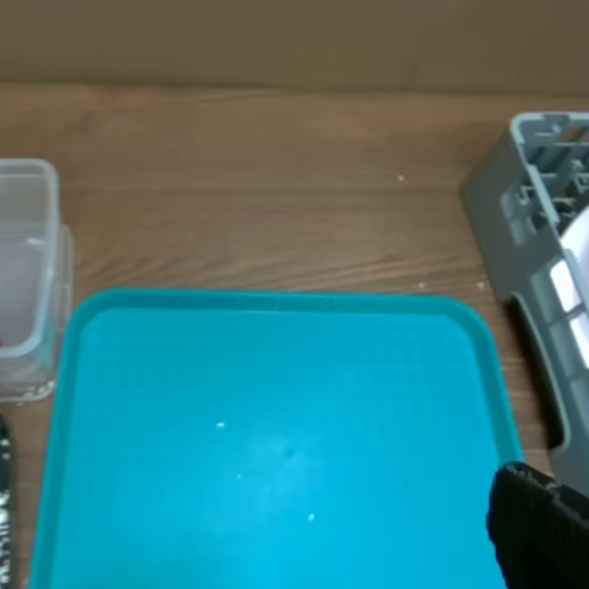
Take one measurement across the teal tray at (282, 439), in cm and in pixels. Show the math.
Physical span ~ 41.1 cm
Edge pixels: (49, 439), (516, 439)
Apparent span = 516 - 49 = 467 px
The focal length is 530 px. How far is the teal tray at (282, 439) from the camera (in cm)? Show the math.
Distance = focal length * physical span / apparent span = 530 * 41.1 / 467 = 46.6 cm
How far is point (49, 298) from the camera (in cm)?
41.6
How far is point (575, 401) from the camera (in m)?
0.460
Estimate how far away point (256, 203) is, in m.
0.593
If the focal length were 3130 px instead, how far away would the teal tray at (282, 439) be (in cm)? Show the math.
Distance = focal length * physical span / apparent span = 3130 * 41.1 / 467 = 275.5 cm
